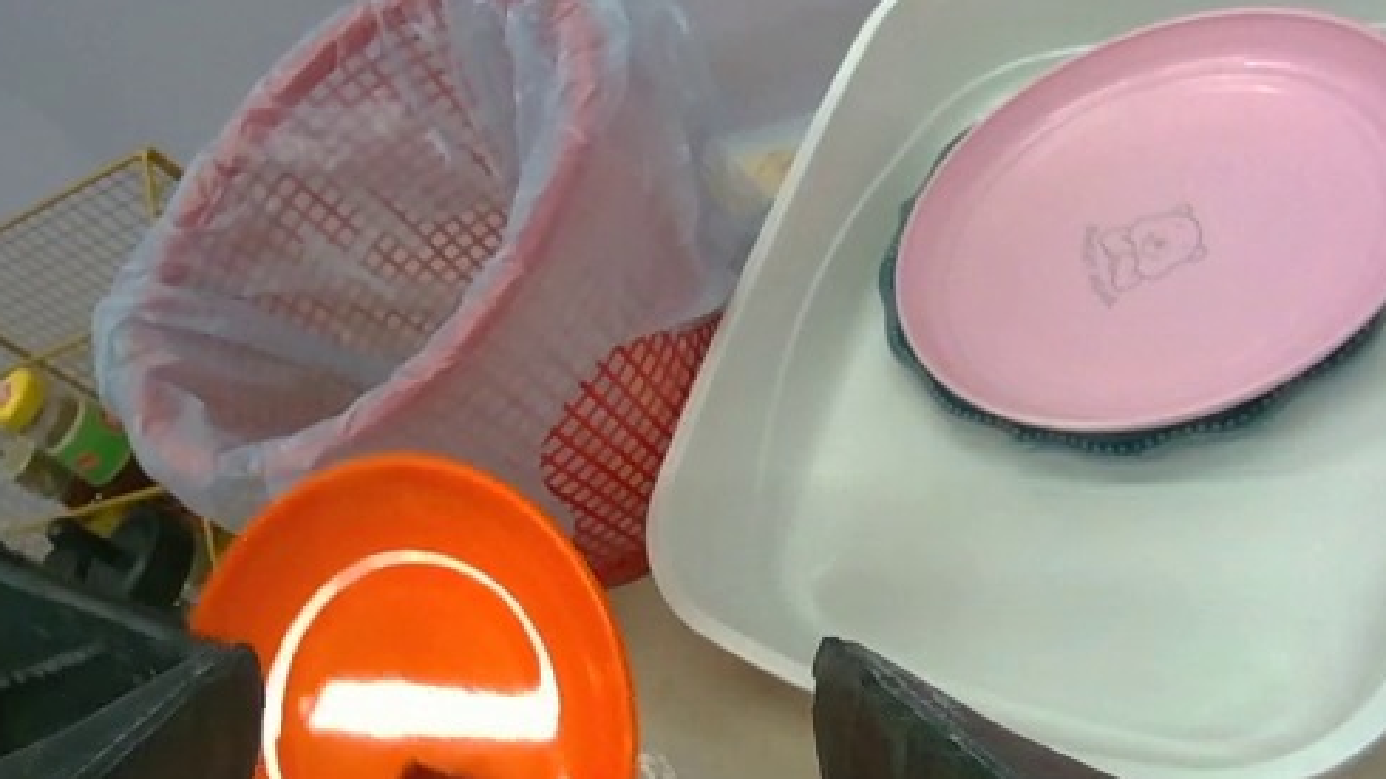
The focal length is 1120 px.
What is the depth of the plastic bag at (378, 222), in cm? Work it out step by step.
Physical span ≈ 26.1 cm
Endpoints: (197, 164), (709, 329)
Span in the image = √((709 − 197)² + (329 − 164)²) = 538 px
Depth = focal length × physical span / span in the image = 1120 × 26.1 / 538 = 54.3 cm
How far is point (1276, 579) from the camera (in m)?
0.400
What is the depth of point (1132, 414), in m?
0.430
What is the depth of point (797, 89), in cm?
64.6
